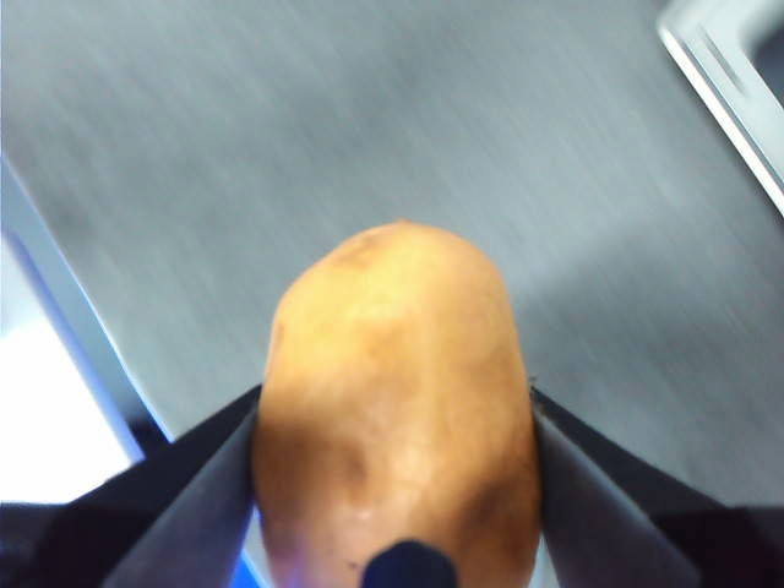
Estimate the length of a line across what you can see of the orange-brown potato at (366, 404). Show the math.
Real span: about 5.3 cm
Edges: (260, 404), (529, 404)
Span in pixels = 529 - 260 = 269 px
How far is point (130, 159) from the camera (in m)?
0.375
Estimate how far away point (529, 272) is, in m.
0.363
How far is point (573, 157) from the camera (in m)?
0.376
